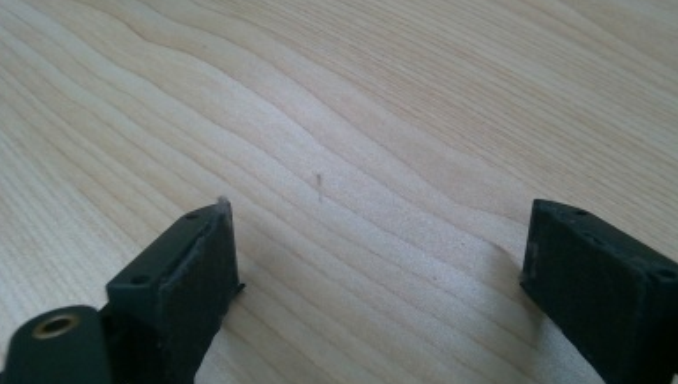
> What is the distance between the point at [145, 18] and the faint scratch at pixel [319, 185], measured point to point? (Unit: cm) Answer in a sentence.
Measured in 3D, the distance from the point at [145, 18] to the faint scratch at pixel [319, 185] is 11cm.
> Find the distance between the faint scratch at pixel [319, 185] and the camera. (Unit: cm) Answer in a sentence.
The z-distance from the camera to the faint scratch at pixel [319, 185] is 12cm.
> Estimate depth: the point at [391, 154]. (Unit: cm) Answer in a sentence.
Measured from the camera, the point at [391, 154] is 13cm away.
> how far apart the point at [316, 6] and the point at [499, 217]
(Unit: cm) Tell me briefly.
Straight-line distance, the point at [316, 6] to the point at [499, 217]: 12cm.
